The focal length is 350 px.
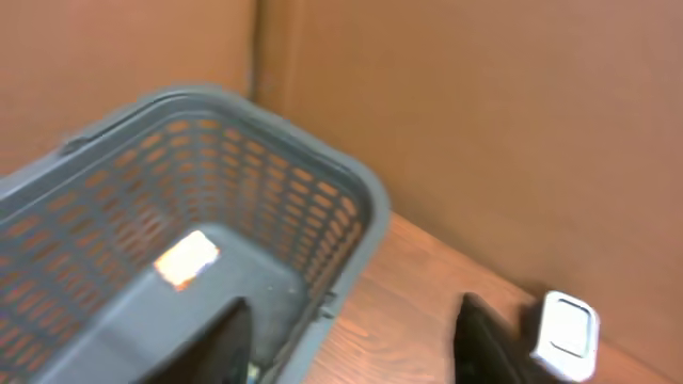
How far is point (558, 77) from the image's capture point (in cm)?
45.0

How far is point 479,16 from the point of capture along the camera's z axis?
0.459 m

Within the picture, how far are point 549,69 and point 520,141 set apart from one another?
11.1cm

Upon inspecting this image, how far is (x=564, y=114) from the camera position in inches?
18.56

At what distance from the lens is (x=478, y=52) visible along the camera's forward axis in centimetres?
48.4

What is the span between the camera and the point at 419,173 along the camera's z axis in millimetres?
667

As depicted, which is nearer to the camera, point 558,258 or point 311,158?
point 311,158

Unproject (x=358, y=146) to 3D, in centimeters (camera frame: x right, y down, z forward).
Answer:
(3.1, -9.5, 71.2)

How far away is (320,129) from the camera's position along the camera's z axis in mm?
741

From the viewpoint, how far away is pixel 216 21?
23.25 inches

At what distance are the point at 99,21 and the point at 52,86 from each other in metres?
0.098

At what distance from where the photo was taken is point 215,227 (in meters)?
0.567

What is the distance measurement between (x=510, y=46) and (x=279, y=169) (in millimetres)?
347

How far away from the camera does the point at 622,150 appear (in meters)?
0.459

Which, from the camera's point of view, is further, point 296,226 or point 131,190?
point 296,226

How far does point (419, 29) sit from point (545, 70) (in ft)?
0.598

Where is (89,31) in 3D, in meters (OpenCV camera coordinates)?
(-0.312, -0.199, 0.421)

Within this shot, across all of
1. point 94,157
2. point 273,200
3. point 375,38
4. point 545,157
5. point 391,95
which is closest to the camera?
point 94,157

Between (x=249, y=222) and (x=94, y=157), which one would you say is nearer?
(x=94, y=157)

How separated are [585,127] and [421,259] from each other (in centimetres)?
35.2

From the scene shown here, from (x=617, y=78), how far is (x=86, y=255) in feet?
2.172

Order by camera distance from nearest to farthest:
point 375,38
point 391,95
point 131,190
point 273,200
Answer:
point 131,190 < point 273,200 < point 375,38 < point 391,95

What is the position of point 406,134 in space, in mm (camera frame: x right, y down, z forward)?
(115, -106, 634)
